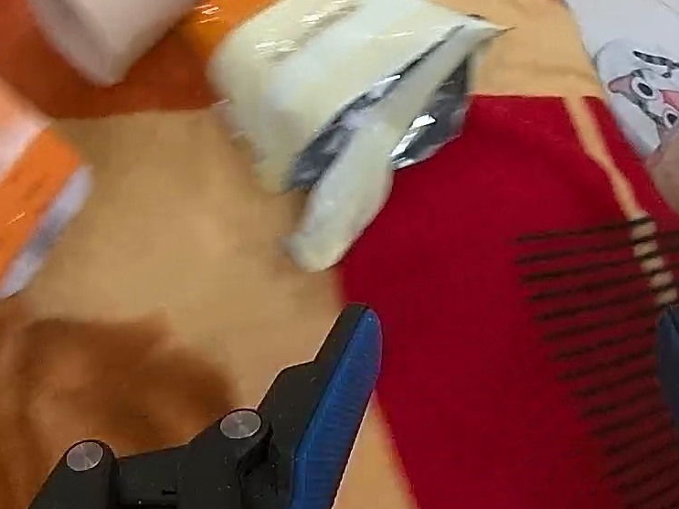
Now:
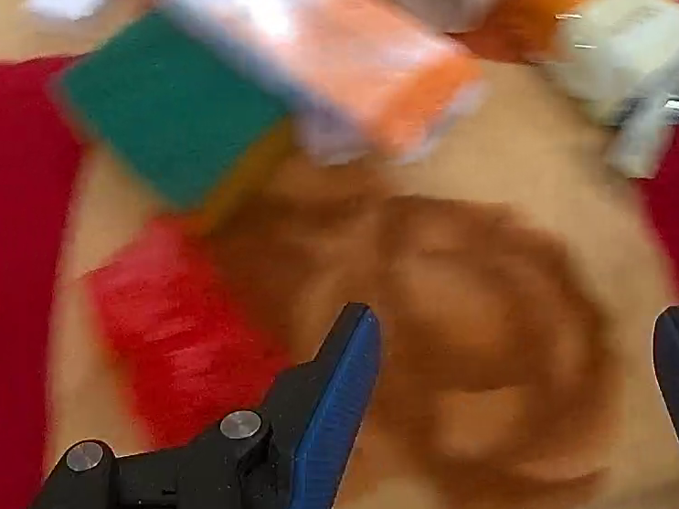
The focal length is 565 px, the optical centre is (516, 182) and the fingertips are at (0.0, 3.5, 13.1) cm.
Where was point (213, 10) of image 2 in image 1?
out of view
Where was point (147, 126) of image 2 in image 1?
out of view
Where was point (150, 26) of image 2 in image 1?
out of view
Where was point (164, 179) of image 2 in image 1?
out of view
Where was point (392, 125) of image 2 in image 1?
out of view
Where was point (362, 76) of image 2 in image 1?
out of view
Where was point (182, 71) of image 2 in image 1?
out of view
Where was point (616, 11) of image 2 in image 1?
[293, 23]
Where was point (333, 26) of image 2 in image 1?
out of view
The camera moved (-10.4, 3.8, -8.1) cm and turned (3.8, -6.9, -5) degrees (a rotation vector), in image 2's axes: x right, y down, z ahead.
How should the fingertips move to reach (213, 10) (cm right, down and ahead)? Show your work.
Match in image 1: out of view, so can't triangulate
Estimated depth ≈ 20.6 cm
Right of the camera ≈ -12.8 cm
Down from the camera ≈ -7.3 cm
From the fingertips = (right, down, depth) − fingertips = (-12.8, -7.3, 20.6) − (0.0, 3.5, 13.1) = (-12.8, -10.8, 7.5) cm
Would the fingertips close on that exact spot? no
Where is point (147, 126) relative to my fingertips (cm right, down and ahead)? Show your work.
Match in image 1: out of view, so can't triangulate
Estimated depth ≈ 18.5 cm
Right of the camera ≈ -14.4 cm
Down from the camera ≈ -2.2 cm
From the fingertips = (right, down, depth) − fingertips = (-14.4, -2.2, 18.5) − (0.0, 3.5, 13.1) = (-14.4, -5.7, 5.4) cm
Would the fingertips close on that exact spot? no
